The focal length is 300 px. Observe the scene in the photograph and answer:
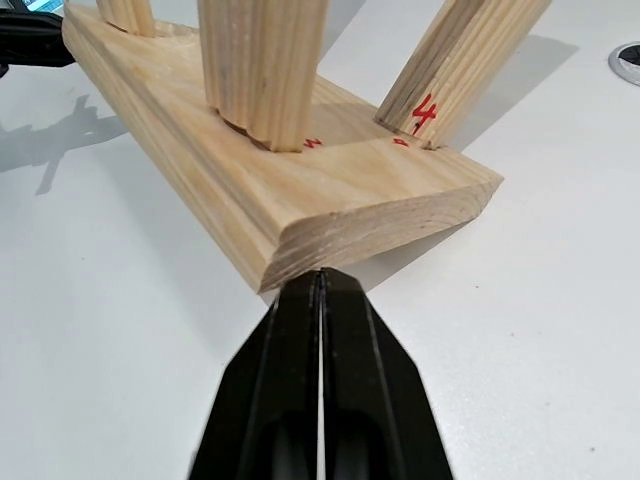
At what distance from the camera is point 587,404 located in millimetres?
117

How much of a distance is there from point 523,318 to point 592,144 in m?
0.12

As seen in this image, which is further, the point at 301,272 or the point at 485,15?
the point at 485,15

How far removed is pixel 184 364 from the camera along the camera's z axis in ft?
0.51

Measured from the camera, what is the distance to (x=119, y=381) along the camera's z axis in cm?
15.8

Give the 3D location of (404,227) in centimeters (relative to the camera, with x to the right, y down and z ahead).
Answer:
(3.4, -1.2, 12.0)

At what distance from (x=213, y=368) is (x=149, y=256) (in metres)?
0.09

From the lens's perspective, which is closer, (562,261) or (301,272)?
(301,272)

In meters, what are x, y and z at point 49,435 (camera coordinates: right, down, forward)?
(-0.136, 0.090, 0.151)

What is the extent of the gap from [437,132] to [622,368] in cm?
12.9

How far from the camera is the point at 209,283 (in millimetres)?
179

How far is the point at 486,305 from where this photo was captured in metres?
0.14

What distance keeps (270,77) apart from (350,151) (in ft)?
0.15

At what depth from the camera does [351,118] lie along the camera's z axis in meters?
0.16

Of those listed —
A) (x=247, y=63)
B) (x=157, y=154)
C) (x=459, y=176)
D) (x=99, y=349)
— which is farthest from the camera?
(x=99, y=349)

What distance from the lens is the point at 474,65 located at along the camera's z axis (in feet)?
0.45

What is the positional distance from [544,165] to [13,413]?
0.33 m

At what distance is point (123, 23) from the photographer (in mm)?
159

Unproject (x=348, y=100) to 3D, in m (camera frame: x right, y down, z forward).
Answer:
(0.017, -0.094, 0.182)

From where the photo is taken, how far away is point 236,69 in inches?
3.52

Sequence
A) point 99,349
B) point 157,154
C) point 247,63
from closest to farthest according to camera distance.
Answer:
point 247,63
point 157,154
point 99,349

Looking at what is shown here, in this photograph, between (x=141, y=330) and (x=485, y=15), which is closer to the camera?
(x=485, y=15)
